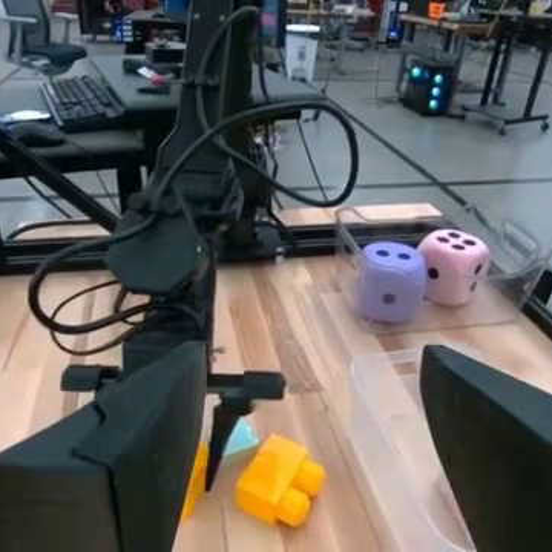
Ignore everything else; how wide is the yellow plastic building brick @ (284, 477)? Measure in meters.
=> 0.06 meters
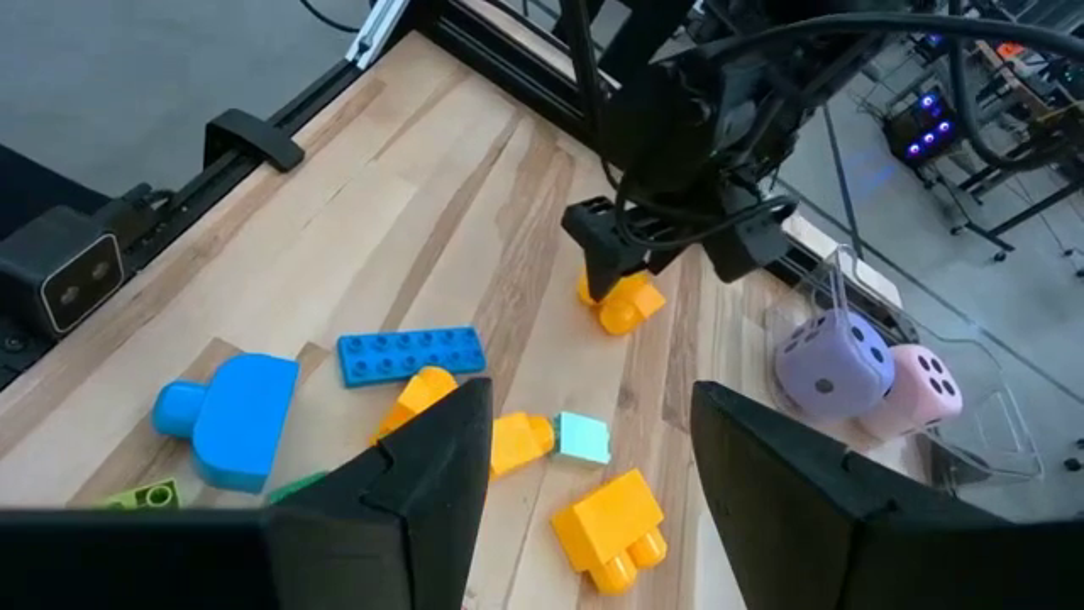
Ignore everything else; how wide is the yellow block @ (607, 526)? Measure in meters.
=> 0.07 meters
